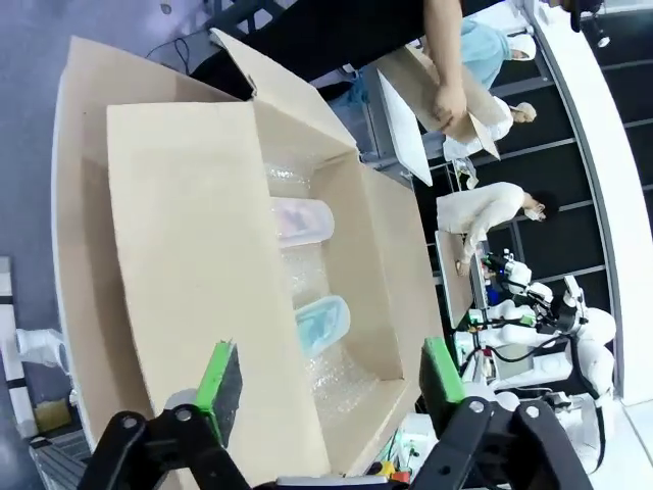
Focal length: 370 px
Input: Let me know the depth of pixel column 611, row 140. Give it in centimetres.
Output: 360.5 centimetres
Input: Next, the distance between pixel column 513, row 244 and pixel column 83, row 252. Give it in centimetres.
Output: 532.4 centimetres
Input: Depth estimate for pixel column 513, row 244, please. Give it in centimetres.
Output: 475.2 centimetres
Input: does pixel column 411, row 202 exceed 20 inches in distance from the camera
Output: yes
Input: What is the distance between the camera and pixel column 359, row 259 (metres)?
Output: 0.546 metres
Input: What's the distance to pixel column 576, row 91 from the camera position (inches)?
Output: 148.1 inches
